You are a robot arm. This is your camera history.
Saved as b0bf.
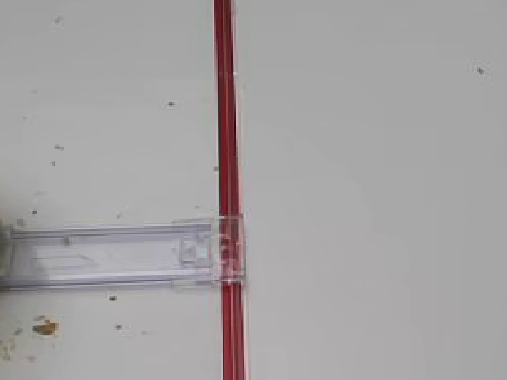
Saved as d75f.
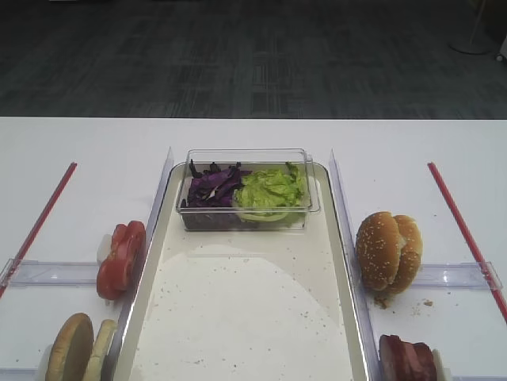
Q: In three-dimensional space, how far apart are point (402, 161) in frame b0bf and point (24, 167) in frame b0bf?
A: 18.1 cm
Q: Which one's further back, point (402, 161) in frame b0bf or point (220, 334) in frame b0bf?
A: point (402, 161) in frame b0bf
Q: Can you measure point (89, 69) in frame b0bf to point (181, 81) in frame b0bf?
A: 4.9 cm
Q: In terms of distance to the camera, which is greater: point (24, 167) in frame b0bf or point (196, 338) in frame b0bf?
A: point (24, 167) in frame b0bf
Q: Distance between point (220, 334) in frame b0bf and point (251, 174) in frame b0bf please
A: 8.6 cm
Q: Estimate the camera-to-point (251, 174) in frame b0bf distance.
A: 39.1 cm
